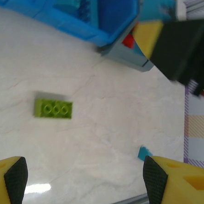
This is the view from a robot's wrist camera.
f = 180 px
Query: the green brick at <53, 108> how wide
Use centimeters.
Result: 3.2 centimeters
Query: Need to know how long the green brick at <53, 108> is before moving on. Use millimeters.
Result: 66 millimeters
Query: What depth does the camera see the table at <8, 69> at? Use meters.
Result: 0.278 meters
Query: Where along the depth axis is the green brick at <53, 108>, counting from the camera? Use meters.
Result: 0.301 meters
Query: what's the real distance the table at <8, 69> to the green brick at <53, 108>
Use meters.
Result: 0.094 meters
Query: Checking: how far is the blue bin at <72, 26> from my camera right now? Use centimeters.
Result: 29.9 centimeters
